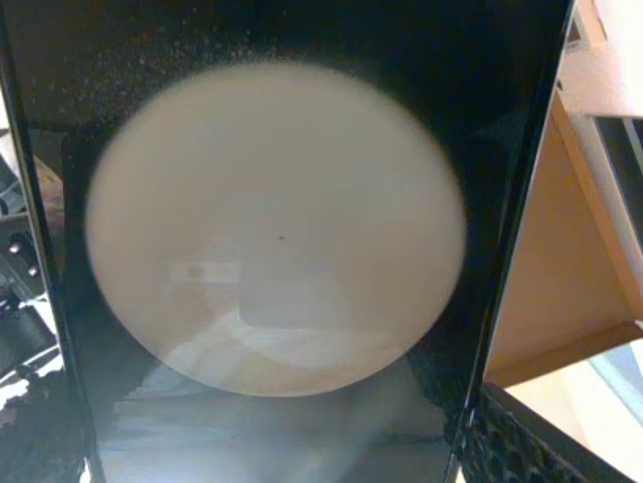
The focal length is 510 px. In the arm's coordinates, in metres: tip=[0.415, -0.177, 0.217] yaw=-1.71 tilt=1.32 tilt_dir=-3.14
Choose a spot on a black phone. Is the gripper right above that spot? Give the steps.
Black phone: at (429, 21)
Where the gripper would land: (277, 406)
Gap right in the image ≈ 0.048 m
Gap up in the image ≈ 0.019 m
Image right, in the arm's axes = (cos(yaw), sin(yaw)) = (cos(-1.71), sin(-1.71)) = (-0.139, -0.990)
Image up, in the arm's axes = (-sin(yaw), cos(yaw)) = (0.990, -0.139)
Move = gap right × image right + gap up × image up = 0.048 × (-0.139, -0.990) + 0.019 × (0.990, -0.139) = (0.012, -0.050) m
New position = tip + move = (0.415, -0.177) + (0.012, -0.050) = (0.427, -0.227) m
Length of the move = √(0.012² + (-0.050)²) = 0.051 m
Lined up (within 0.02 m)? 0.051 ≥ 0.02, so no
